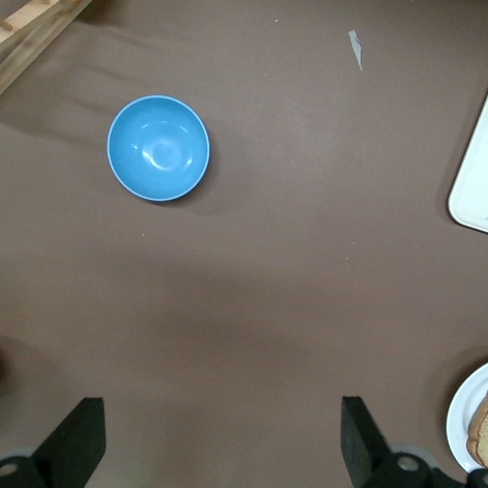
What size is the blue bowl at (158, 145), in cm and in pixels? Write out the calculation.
Physical span ≈ 13.5 cm
Opposite edges: (158, 95), (158, 200)
Span in pixels = 200 - 95 = 105 px
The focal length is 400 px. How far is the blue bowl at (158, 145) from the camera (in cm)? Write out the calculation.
Depth = focal length × physical span / span in pixels = 400 × 13.5 / 105 = 51.4 cm
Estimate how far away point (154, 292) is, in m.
0.600
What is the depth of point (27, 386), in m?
0.629
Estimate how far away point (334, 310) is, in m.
0.601
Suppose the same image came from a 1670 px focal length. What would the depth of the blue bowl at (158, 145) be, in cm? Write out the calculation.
Depth = focal length × physical span / span in pixels = 1670 × 13.5 / 105 = 214.7 cm
